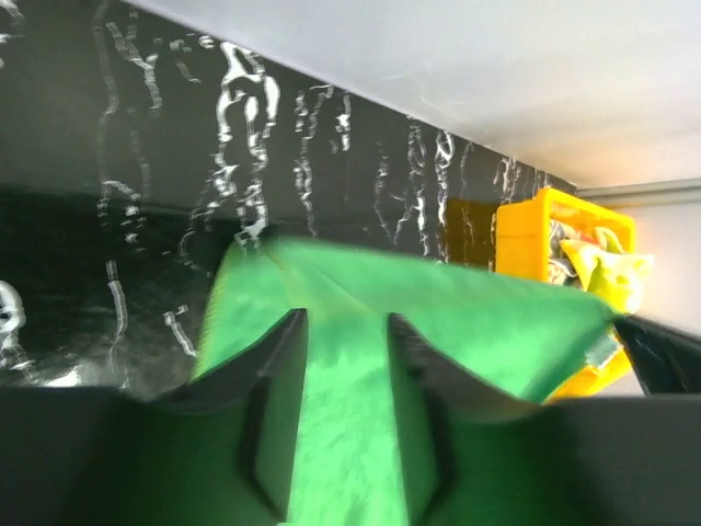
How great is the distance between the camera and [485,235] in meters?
0.466

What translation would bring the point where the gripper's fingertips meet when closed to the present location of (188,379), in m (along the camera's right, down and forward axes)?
(-0.088, 0.043, 0.086)

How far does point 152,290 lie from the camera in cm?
22.2

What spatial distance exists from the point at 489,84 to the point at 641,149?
0.270 metres

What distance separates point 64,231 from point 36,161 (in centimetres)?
3.2

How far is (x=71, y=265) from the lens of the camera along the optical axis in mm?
196

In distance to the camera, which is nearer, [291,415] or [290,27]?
[291,415]

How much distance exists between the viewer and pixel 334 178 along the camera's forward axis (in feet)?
1.015

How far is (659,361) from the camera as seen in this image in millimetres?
300

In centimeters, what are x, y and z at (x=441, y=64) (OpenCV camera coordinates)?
(5.9, -13.3, 27.9)

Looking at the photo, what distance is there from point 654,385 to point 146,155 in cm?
36.1

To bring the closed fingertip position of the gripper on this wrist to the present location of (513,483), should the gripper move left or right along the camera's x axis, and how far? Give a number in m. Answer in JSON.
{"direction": "right", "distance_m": 0.018}

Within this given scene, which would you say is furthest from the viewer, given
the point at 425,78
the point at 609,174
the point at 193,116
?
the point at 609,174

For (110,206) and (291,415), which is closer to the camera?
(291,415)

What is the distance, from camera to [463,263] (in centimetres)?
43.5

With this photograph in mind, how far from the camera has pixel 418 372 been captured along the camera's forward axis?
0.091 m

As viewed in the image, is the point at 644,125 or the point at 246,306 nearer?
the point at 246,306

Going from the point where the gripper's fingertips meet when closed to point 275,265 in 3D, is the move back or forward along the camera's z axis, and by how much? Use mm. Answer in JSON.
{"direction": "forward", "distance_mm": 120}

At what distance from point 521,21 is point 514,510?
25.5 centimetres

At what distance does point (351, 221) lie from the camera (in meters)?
0.322

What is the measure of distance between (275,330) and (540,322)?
251mm

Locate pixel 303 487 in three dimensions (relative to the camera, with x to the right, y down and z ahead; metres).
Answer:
(-0.034, 0.155, 0.298)

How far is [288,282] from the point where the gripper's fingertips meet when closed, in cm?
13.4

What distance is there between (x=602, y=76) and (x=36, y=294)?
1.177 feet

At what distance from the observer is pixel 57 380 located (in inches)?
7.59

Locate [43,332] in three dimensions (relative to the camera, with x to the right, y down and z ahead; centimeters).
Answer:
(-13.8, 2.9, 18.9)

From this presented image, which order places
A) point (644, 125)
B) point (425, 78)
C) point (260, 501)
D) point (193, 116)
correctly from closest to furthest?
point (260, 501) < point (193, 116) < point (425, 78) < point (644, 125)
